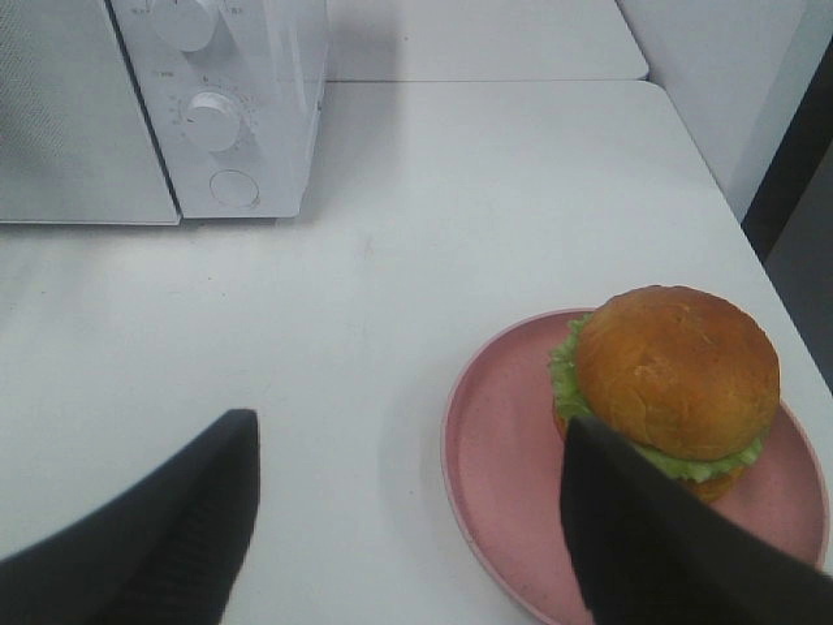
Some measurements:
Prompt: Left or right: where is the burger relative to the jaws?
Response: Right

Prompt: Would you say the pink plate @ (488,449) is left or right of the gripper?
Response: Right

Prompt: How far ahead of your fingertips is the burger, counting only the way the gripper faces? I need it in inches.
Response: Roughly 6.4 inches

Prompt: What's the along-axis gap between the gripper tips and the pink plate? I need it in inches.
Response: Roughly 8.1 inches

